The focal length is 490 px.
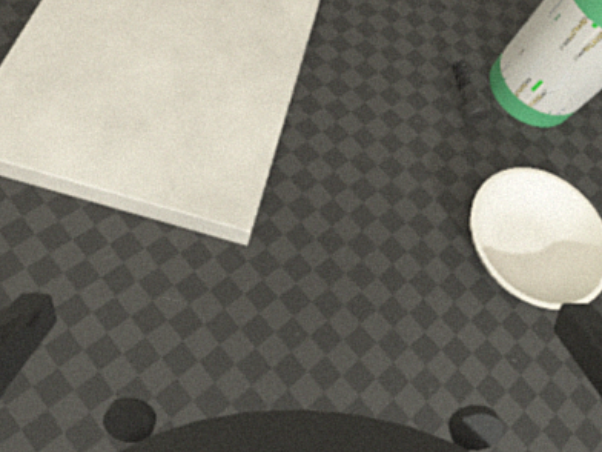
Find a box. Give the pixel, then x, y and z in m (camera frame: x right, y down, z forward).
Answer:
(154, 77), at (-0.087, -0.088, 0.290)

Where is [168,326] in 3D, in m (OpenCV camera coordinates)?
(-0.070, 0.053, 0.258)

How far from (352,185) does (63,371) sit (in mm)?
192

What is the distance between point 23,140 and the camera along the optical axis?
26.0 cm

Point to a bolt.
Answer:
[469, 96]

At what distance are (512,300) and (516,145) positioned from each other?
4.56 inches

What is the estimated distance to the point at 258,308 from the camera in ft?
0.888

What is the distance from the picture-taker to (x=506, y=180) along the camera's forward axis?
1.023ft

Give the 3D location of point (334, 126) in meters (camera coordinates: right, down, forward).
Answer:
(0.022, -0.066, 0.327)

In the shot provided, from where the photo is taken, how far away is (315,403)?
0.843 feet

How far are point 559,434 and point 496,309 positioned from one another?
0.074 meters

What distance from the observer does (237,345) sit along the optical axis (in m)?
0.261

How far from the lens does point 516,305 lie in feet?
0.987

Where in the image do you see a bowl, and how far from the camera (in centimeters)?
(541,239), 31.8 centimeters

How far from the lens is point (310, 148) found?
0.317 meters

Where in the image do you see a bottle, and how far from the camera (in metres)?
(593, 23), 0.283 metres

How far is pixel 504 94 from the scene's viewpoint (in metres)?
0.355
